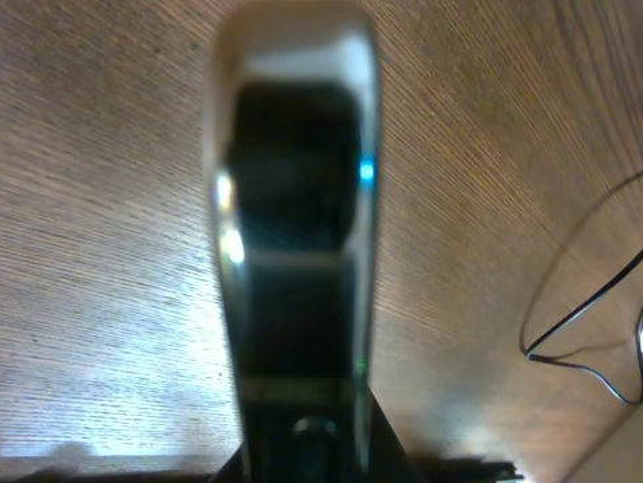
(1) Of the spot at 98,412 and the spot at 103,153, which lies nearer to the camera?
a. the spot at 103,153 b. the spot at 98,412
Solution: a
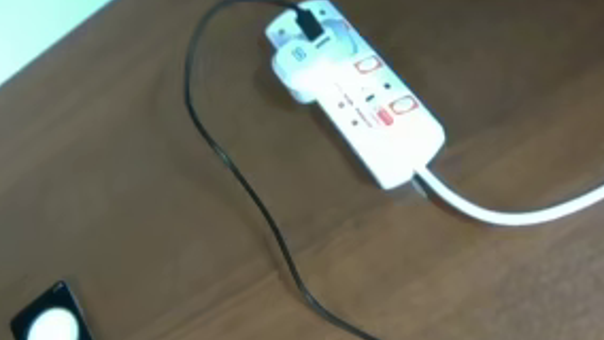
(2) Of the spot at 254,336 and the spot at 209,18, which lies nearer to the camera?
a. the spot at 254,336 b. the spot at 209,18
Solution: a
